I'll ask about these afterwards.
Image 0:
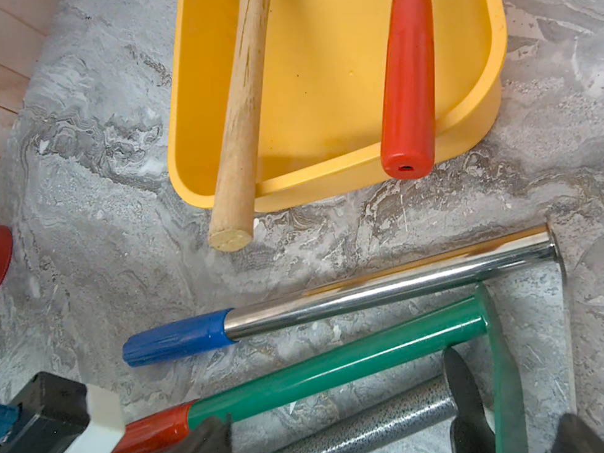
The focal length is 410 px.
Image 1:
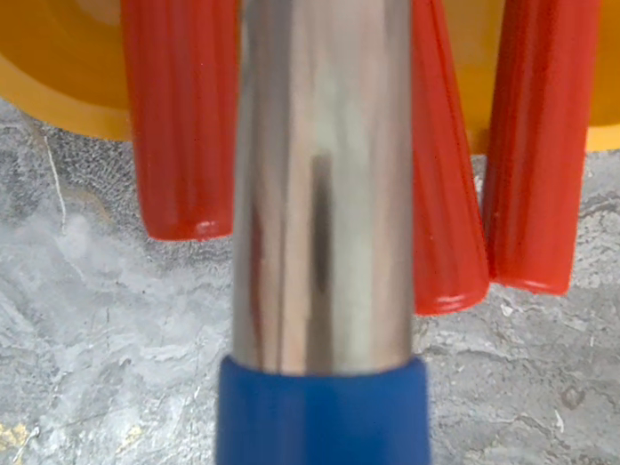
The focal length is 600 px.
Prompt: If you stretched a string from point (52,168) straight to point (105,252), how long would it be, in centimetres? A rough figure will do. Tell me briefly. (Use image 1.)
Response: Looks like 3 cm.

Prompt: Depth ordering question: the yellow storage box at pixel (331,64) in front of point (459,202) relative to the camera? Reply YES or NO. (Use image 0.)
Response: NO

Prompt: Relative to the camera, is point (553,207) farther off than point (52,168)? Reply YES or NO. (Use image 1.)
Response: NO

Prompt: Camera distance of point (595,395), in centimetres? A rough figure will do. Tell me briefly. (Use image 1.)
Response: Somewhere near 31 cm.

